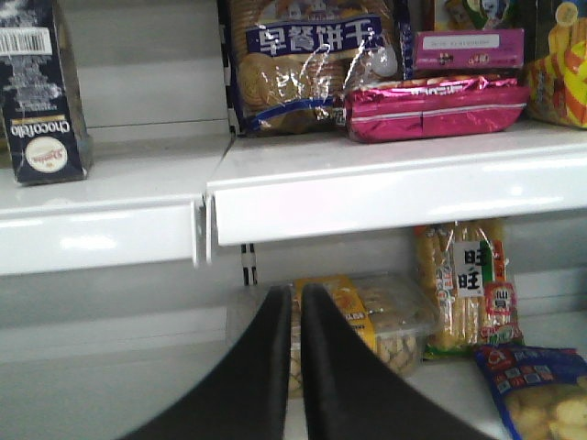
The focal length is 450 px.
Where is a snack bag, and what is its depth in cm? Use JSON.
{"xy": [461, 254], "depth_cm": 57.5}
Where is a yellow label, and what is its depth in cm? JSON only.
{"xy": [341, 289], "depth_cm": 57.6}
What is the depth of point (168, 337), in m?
0.639
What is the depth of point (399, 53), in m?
0.492
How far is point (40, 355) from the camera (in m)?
0.629
